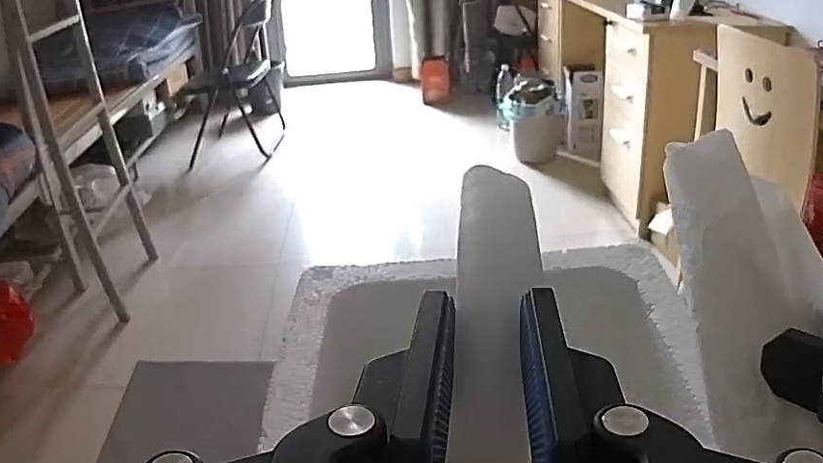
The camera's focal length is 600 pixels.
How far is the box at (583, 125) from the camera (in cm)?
263.2
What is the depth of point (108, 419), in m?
1.15
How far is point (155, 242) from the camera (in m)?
1.95
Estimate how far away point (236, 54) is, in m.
3.03
